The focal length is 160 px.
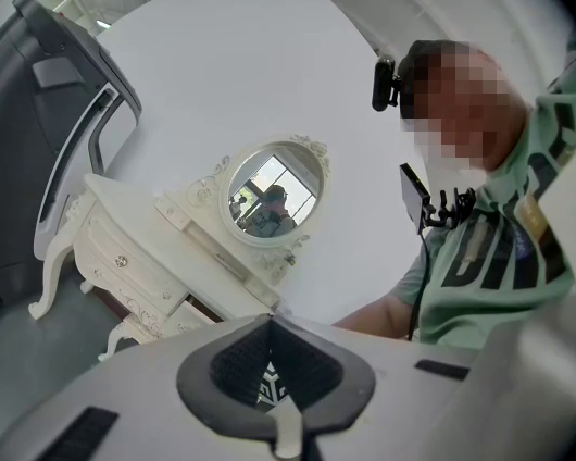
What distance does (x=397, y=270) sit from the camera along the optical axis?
1.219 metres

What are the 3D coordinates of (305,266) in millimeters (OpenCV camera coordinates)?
(105, 209, 932)

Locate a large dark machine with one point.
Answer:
[9, 164]

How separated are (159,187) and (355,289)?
1358 mm

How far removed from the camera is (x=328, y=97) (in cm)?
91.7

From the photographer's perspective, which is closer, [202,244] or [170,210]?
[170,210]

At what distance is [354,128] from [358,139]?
7.9 centimetres

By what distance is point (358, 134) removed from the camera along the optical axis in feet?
3.258

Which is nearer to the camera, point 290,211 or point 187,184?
point 187,184

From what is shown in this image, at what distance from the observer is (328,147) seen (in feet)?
3.035

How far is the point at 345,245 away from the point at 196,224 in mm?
845

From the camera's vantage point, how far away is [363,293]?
110.3 cm

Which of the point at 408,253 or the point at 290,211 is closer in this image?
the point at 290,211

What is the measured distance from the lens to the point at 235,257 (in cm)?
71.8

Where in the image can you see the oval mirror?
[274,192]

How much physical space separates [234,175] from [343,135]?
731mm

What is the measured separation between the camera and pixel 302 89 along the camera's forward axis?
86.2cm

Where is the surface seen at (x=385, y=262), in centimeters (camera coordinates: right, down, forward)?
(73.4, 23.5, 115.0)

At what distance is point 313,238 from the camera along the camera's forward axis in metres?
0.934
